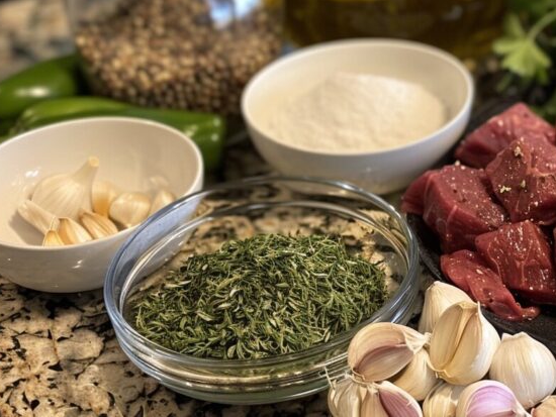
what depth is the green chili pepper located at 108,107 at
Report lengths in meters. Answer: 0.712 m
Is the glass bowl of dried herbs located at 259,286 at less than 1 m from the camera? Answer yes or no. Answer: yes
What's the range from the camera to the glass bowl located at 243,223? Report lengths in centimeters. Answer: 66.2 cm
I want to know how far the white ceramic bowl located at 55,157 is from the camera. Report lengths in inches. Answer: 26.5 in
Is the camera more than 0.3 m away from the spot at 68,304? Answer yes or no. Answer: yes
